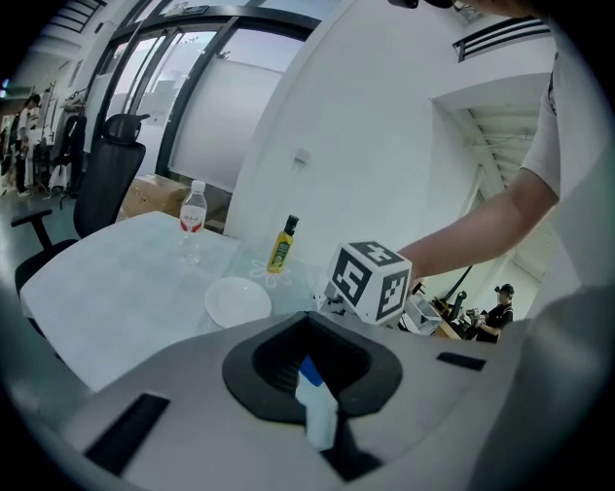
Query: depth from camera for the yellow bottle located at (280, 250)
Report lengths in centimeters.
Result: 46.9 centimeters
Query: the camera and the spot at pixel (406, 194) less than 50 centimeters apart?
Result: No
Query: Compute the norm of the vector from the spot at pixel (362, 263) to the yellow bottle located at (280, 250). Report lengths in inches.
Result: 13.9 inches
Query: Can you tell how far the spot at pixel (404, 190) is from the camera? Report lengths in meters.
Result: 1.120 meters
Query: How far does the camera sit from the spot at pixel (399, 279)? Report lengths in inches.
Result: 5.6 inches
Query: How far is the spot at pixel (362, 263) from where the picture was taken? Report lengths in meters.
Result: 0.145 meters
